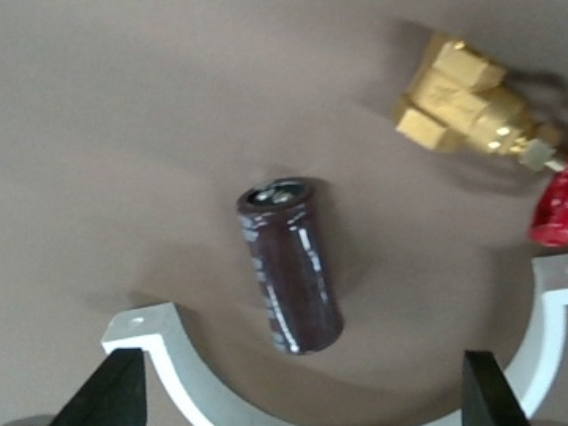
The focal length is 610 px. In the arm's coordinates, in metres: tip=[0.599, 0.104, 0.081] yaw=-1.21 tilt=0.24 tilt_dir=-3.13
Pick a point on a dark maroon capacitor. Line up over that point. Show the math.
Dark maroon capacitor: at (291, 267)
Going straight down, the gripper lands at: (328, 266)
Gap right in the image ≈ -0.013 m
Gap up in the image ≈ 0.004 m
Image right, in the arm's axes = (cos(yaw), sin(yaw)) = (cos(-1.21), sin(-1.21)) = (0.353, -0.936)
Image up, in the arm's axes = (-sin(yaw), cos(yaw)) = (0.936, 0.353)
Move = gap right × image right + gap up × image up = -0.013 × (0.353, -0.936) + 0.004 × (0.936, 0.353) = (-0.001, 0.014) m
Target = tip + move = (0.599, 0.104) + (-0.001, 0.014) = (0.598, 0.118) m
Length of the move = √((-0.001)² + 0.014²) = 0.014 m
Lined up to begin with (within 0.02 m)? 0.014 < 0.02, so yes
